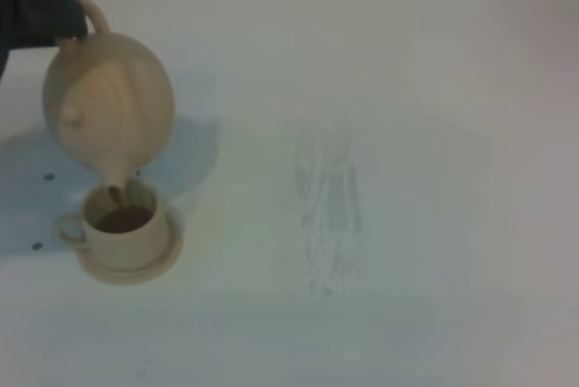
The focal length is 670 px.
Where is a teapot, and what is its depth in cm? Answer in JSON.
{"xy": [107, 95], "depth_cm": 37.4}
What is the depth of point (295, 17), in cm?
65.7
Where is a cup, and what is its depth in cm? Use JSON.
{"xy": [135, 251], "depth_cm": 43.6}
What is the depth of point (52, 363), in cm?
41.6
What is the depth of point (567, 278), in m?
0.431
